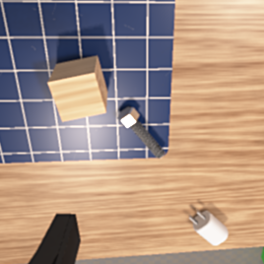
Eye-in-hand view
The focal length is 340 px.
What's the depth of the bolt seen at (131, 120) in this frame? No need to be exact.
About 14 inches
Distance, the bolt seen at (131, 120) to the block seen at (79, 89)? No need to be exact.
About 3 inches
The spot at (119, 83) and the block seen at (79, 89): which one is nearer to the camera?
The block seen at (79, 89)
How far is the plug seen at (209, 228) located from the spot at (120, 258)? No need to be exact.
About 62 inches
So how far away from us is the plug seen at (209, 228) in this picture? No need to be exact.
About 17 inches
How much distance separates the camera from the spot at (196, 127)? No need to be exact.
About 15 inches
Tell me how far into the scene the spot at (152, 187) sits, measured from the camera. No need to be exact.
About 17 inches
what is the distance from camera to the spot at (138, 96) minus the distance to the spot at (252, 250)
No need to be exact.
About -61 inches
